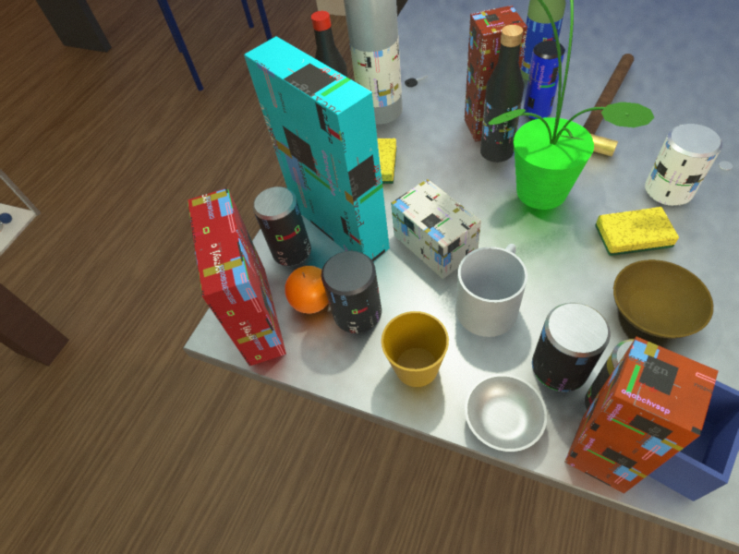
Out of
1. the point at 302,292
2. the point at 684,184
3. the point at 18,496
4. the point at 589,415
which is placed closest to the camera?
the point at 589,415

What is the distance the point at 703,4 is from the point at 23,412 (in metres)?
2.089

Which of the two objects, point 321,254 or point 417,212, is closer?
point 417,212

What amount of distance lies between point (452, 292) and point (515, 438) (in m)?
0.233

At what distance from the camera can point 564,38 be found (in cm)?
112.9

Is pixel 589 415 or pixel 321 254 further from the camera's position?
pixel 321 254

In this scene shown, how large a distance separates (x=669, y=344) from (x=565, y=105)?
0.520 metres

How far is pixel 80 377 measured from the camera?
1604 millimetres

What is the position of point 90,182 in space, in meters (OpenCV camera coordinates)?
(-1.144, -0.389, 2.125)

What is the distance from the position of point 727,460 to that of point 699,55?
87.0 centimetres

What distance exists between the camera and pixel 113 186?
209.8cm

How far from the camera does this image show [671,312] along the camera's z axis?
2.377ft

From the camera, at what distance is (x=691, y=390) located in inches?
17.78

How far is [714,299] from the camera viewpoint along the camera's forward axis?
0.734m

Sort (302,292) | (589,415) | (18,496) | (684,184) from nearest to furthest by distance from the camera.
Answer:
1. (589,415)
2. (302,292)
3. (684,184)
4. (18,496)

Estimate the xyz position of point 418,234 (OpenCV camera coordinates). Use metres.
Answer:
(0.074, -0.064, 0.777)

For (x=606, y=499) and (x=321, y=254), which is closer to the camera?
(x=606, y=499)

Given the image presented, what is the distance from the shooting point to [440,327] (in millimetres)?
671

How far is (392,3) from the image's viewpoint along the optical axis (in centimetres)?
85.2

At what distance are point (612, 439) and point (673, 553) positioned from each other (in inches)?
36.52

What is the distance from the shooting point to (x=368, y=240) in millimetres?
785

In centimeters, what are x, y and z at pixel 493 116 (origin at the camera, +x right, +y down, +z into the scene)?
(20.6, -26.6, 85.9)

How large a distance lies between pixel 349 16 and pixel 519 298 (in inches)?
21.75
